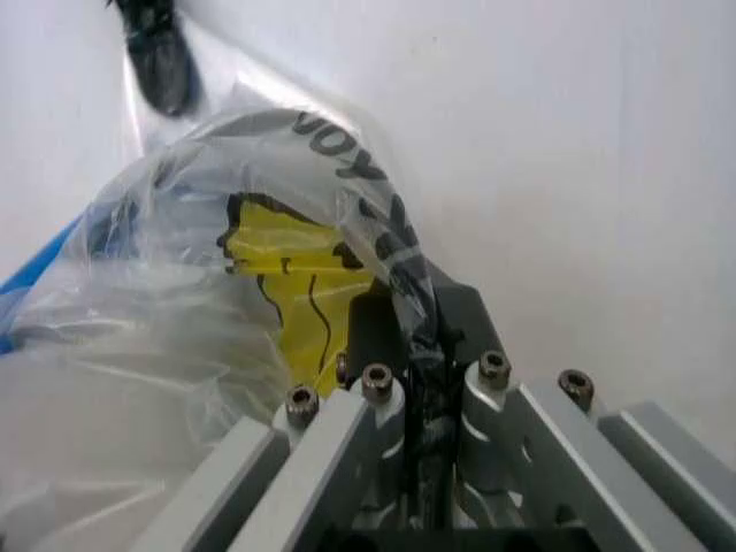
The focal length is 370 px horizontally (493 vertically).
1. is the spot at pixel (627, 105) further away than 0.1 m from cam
Yes.
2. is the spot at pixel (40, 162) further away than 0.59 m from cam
No.
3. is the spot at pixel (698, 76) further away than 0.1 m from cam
Yes.
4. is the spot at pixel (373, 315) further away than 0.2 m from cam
No.
